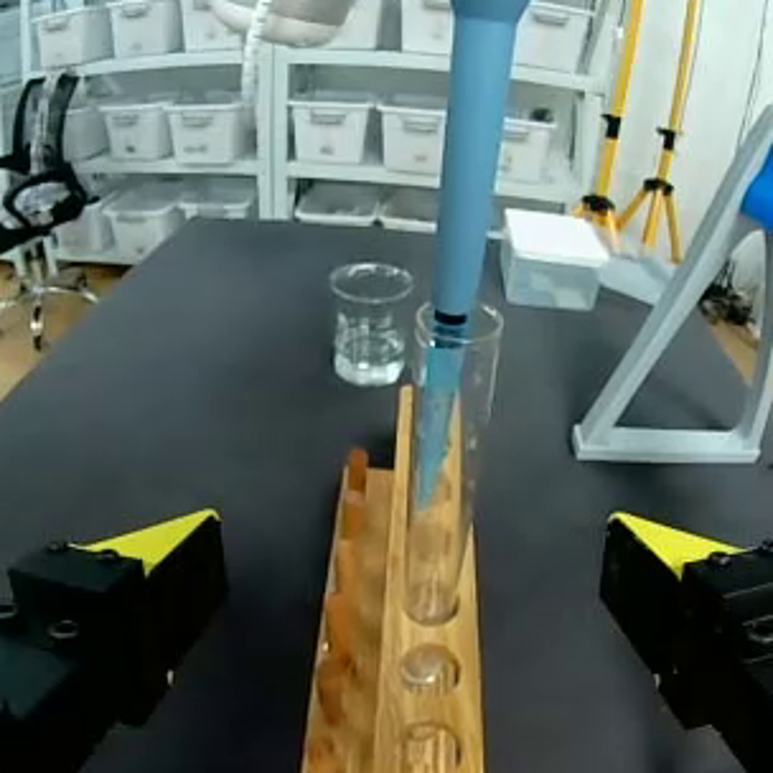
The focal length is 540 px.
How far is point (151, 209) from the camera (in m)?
1.933
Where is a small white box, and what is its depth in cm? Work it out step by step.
Position in the image: (555, 258)
Edge pixels: (502, 255), (603, 266)
Apparent size = √((603 − 502)² + (266 − 255)²) = 102 px
Real size ≈ 11.0 cm
Distance from the camera = focal length × real size ÷ apparent size = 540 × 11.0 ÷ 102 = 58.2 cm
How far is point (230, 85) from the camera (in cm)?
204.1
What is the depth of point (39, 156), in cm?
157.5
